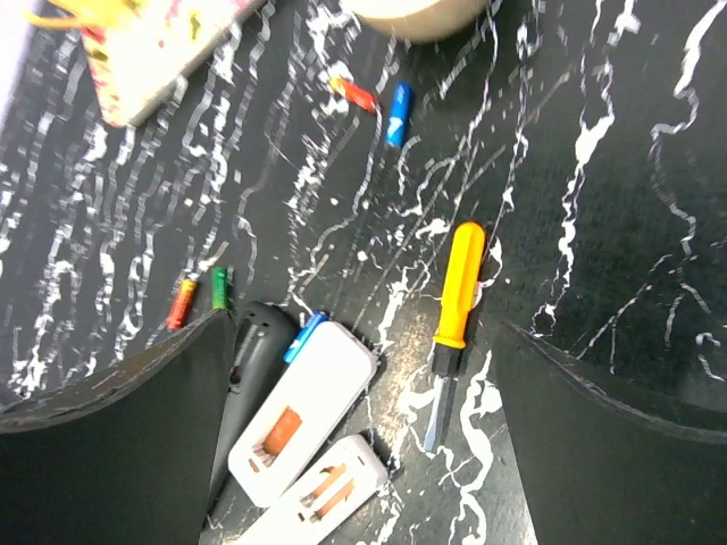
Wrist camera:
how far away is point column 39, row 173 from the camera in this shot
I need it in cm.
About 53.0 centimeters.
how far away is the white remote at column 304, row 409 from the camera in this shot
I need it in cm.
About 28.9 centimeters.
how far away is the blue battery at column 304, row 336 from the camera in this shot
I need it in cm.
About 31.0 centimeters.
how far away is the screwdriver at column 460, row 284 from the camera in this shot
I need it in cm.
About 25.7 centimeters.
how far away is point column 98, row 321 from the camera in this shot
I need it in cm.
About 43.6 centimeters.
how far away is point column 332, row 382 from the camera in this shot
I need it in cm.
About 28.4 centimeters.
